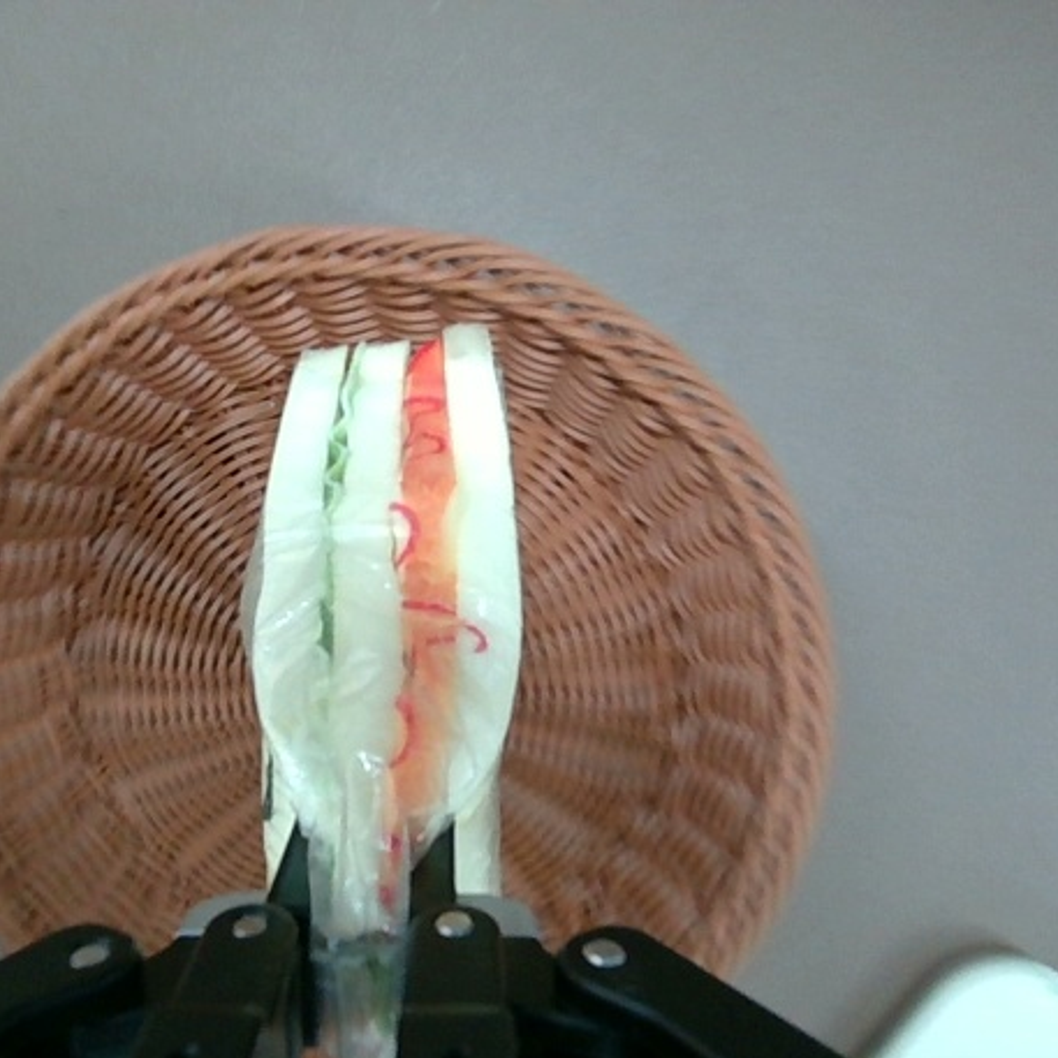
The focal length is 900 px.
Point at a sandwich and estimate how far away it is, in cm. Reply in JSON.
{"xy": [390, 605], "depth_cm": 14.9}
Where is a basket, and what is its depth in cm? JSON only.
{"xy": [49, 623], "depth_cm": 31.7}
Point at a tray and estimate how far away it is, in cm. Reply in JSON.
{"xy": [1031, 1045], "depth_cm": 34.7}
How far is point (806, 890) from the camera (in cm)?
34.4
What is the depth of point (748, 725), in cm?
29.1
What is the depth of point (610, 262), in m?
0.315
